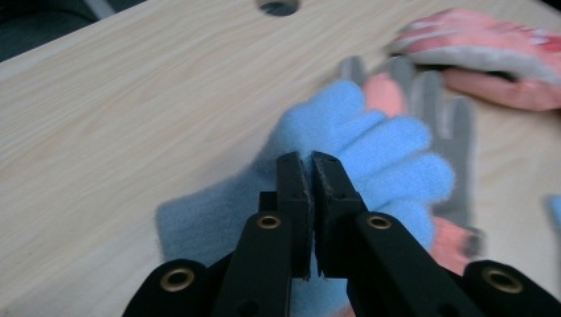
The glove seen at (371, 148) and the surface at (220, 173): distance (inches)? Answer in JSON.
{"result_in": 5.0}
